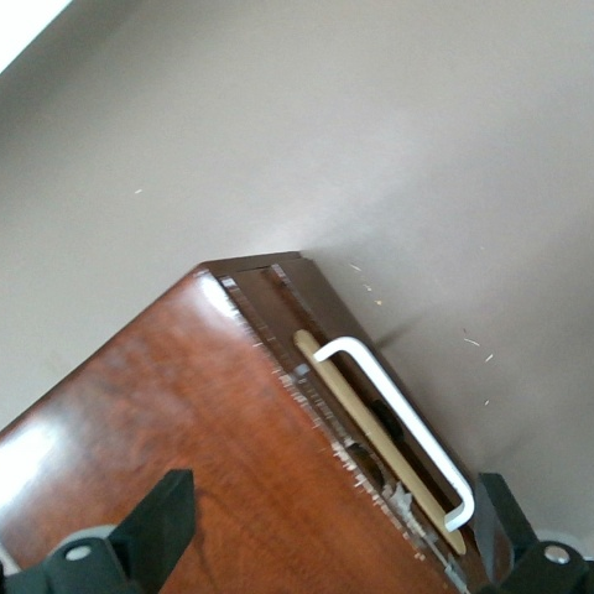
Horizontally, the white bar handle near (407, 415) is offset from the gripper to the right.
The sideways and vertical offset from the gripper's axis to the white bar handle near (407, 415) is 3.9 cm right and 3.3 cm down.
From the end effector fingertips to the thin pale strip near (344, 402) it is 17.5 cm.
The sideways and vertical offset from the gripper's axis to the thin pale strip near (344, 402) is 0.5 cm left and 2.4 cm down.
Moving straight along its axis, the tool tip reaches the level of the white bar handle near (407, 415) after 17.5 cm.
